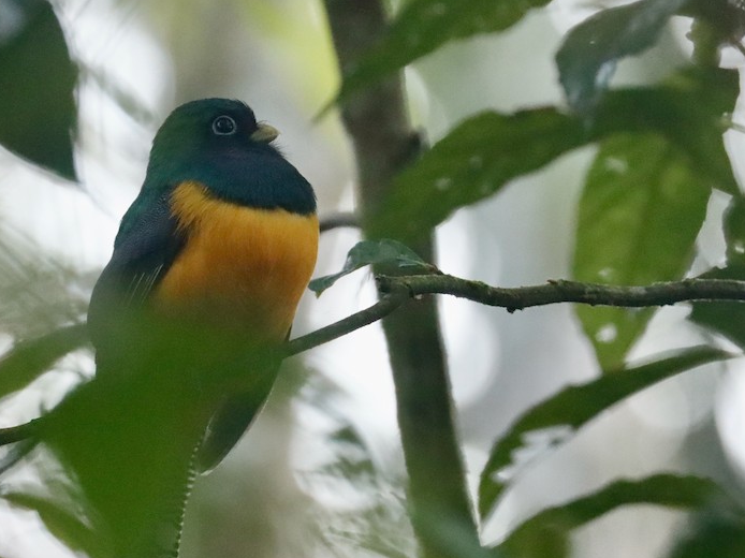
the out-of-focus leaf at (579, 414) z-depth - 80.5 centimeters
